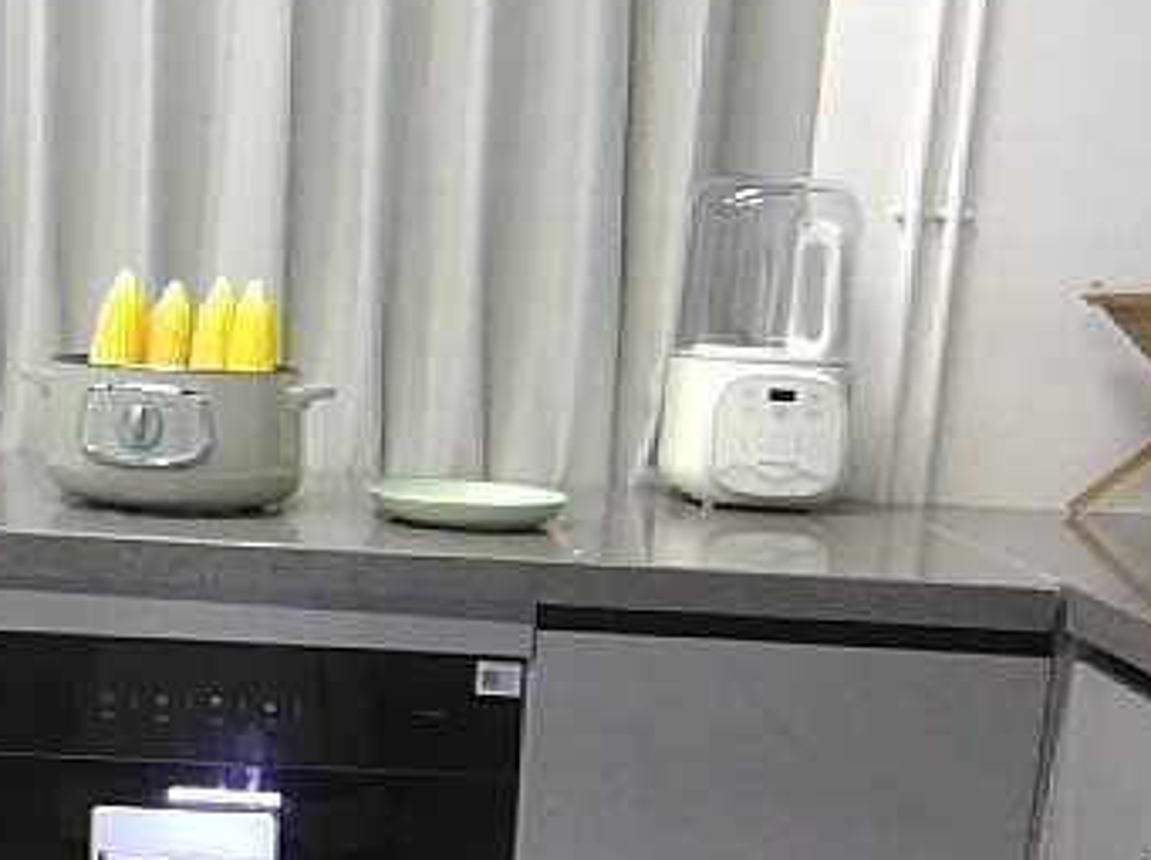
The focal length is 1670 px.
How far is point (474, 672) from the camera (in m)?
1.470
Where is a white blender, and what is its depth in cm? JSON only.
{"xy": [757, 372], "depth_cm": 183.6}
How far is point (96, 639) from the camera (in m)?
1.449
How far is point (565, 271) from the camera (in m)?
2.012
